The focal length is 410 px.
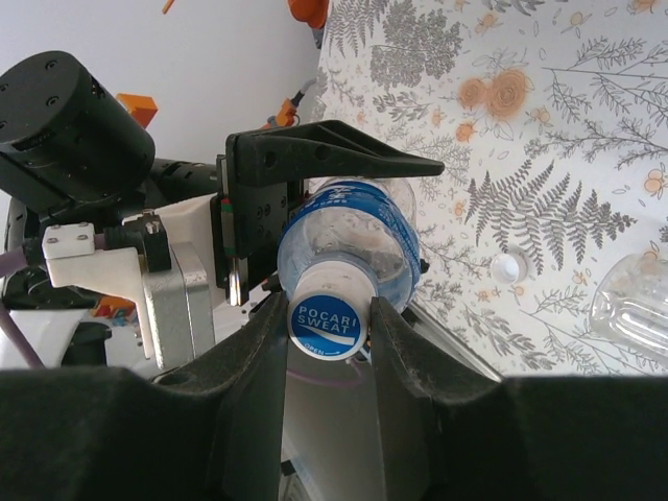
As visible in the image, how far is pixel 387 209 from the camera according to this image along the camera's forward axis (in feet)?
0.603

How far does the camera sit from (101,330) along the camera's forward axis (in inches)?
17.89

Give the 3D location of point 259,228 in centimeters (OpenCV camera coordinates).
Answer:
(-4.0, -1.1, 21.6)

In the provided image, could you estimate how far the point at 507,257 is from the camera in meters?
0.398

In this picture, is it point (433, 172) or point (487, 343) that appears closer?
point (433, 172)

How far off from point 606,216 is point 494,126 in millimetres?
137

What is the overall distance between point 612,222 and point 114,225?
0.363 metres

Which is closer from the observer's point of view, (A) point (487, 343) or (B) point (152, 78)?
(A) point (487, 343)

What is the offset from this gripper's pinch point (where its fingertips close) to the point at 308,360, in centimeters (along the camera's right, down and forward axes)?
(-4.9, 18.7, 60.9)

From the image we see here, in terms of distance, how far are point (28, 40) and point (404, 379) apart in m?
0.661

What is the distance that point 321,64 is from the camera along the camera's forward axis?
655 millimetres

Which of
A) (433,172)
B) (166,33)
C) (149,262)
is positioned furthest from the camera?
(166,33)

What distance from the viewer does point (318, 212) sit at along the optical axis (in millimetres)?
177

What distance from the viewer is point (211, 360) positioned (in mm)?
84

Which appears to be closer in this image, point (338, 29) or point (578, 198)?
point (578, 198)

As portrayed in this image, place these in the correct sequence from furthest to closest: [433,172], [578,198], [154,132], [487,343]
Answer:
[154,132], [487,343], [578,198], [433,172]

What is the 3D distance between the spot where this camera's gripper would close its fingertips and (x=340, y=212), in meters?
0.043

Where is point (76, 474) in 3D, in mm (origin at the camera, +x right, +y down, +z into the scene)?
(-21, 18, 33)

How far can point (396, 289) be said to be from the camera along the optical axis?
18.0 cm

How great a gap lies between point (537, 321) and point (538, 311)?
0.010 meters

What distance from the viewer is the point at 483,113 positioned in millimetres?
412

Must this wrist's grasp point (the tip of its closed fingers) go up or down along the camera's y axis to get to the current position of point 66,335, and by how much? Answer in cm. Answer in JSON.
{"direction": "down", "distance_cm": 5.1}

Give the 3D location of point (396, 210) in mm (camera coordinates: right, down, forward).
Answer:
(28, -18, 190)

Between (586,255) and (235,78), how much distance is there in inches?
22.69

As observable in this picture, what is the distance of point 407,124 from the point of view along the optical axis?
503 mm

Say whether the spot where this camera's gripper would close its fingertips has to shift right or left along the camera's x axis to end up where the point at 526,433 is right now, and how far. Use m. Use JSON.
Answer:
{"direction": "right", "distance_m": 0.020}

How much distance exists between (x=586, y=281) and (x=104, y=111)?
0.364 metres
